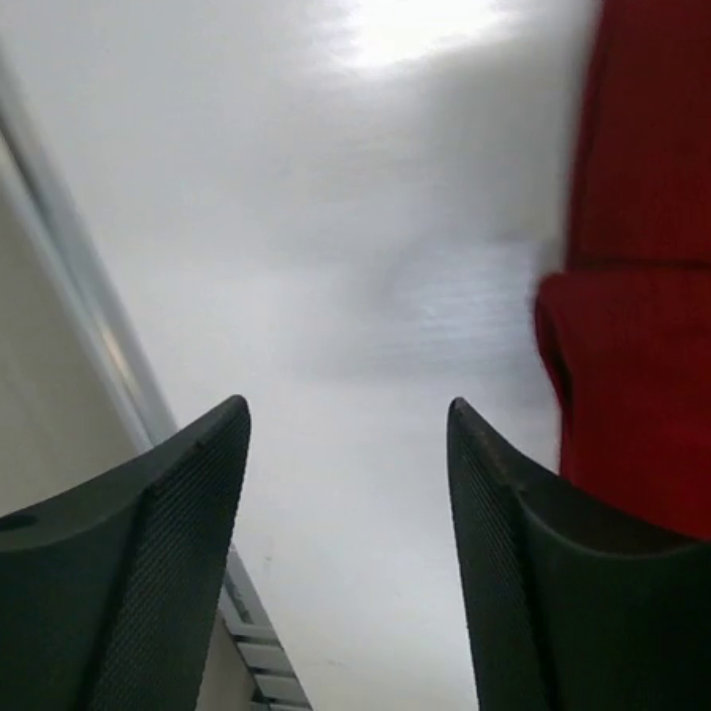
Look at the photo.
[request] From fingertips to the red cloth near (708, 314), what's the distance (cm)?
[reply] 10.7
